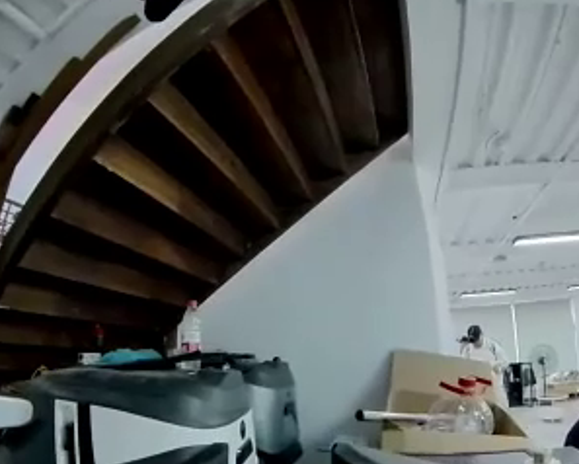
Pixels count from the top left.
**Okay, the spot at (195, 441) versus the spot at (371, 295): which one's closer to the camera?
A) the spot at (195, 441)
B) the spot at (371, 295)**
A

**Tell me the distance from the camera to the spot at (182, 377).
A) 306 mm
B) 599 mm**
B

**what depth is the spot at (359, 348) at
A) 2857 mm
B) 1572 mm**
B

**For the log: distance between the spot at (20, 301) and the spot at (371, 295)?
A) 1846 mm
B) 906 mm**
A

